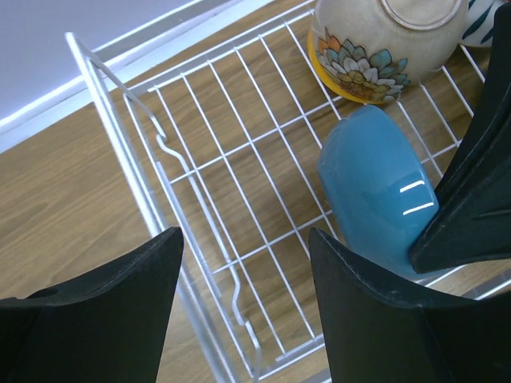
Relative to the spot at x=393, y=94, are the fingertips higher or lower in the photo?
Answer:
lower
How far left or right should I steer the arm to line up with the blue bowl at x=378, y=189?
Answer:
6.7 centimeters to the right
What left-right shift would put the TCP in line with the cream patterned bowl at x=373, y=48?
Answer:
8.5 centimeters to the right
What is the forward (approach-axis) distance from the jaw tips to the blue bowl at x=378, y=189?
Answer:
2.1 centimeters
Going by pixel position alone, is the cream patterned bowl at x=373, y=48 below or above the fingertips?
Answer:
above
